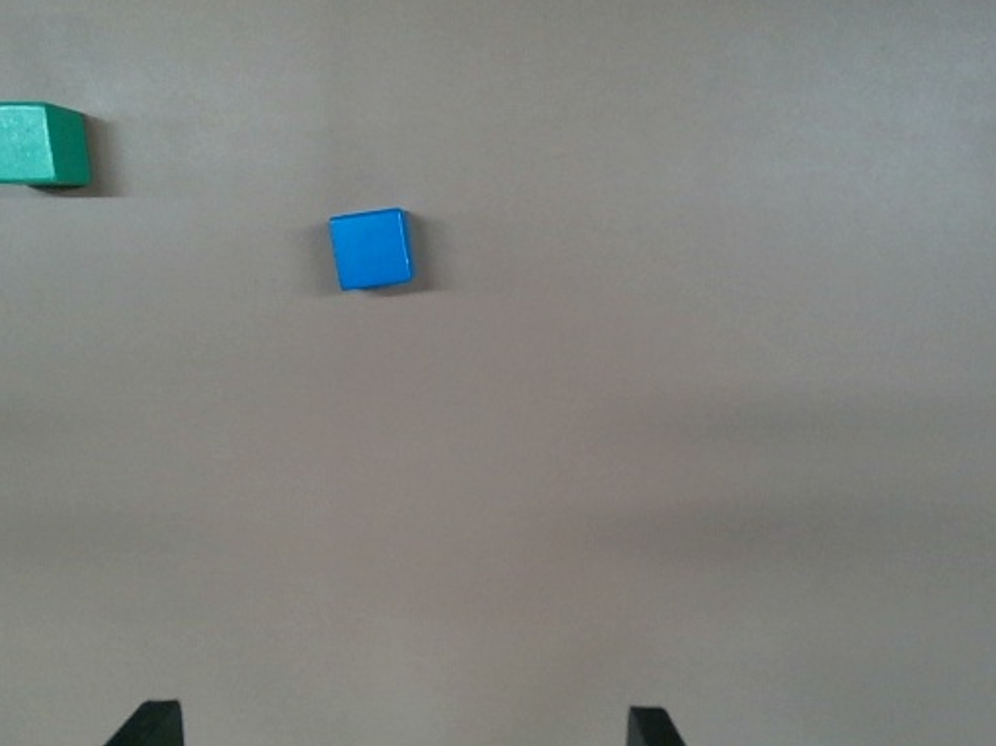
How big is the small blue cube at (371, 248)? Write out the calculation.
Actual size ≈ 5.1 cm
Edge pixels: (367, 211), (376, 286)
Size in pixels = sqrt((376 - 367)^2 + (286 - 211)^2) = 76 px
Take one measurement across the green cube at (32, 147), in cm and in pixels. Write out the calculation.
Actual size ≈ 5.1 cm
Edge pixels: (32, 102), (32, 184)
Size in pixels = 184 - 102 = 82 px
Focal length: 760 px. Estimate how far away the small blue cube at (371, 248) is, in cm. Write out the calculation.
Depth = focal length * actual size / size in pixels = 760 * 5.1 / 76 = 51.0 cm
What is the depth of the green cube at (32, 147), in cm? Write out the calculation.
Depth = focal length * actual size / size in pixels = 760 * 5.1 / 82 = 47.3 cm
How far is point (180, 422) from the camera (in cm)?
59.9
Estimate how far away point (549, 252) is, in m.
0.56
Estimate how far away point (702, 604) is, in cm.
64.4
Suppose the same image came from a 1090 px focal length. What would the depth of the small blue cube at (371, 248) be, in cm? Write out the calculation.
Depth = focal length * actual size / size in pixels = 1090 * 5.1 / 76 = 73.1 cm
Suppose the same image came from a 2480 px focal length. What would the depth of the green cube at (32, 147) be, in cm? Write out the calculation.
Depth = focal length * actual size / size in pixels = 2480 * 5.1 / 82 = 154.2 cm
